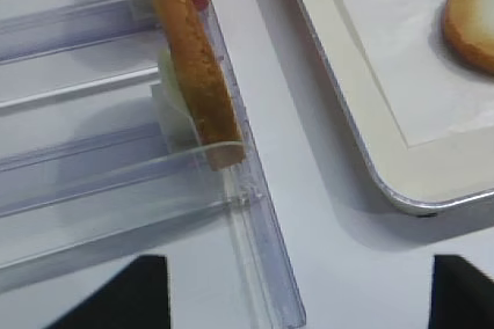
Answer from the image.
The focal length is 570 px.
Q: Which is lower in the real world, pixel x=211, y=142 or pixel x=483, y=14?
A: Pixel x=483, y=14.
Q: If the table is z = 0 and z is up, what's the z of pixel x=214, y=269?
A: 0.0 cm.
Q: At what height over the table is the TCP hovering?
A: 15.8 cm.
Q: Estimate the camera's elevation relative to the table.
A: 27.5 cm.
